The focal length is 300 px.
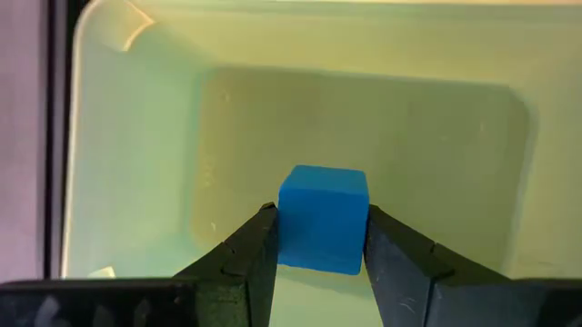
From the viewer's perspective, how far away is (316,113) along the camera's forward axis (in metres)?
0.15

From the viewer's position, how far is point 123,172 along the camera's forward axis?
12.9 cm

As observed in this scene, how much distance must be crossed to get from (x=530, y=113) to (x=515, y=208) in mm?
43

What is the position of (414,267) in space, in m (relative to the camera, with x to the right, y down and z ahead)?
(0.027, 0.023, 0.066)

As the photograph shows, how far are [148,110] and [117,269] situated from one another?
0.07 meters

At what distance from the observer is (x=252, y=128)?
161mm

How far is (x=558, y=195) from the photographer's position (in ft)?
0.43

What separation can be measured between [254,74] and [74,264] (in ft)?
0.39

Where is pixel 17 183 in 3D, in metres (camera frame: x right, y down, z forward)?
(-0.196, 0.012, 0.207)

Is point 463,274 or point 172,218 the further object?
point 172,218

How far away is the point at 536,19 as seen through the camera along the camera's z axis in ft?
0.25

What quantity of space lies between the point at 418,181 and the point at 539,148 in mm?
54

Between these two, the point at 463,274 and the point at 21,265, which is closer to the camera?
the point at 463,274

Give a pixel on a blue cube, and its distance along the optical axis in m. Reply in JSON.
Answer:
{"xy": [323, 194], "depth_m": 0.092}

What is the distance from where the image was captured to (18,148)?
205mm

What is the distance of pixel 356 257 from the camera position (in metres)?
0.09

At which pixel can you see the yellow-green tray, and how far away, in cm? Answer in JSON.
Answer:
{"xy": [137, 146], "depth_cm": 13.3}

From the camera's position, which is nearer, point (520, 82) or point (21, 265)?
point (520, 82)

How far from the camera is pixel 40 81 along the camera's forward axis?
19.6cm
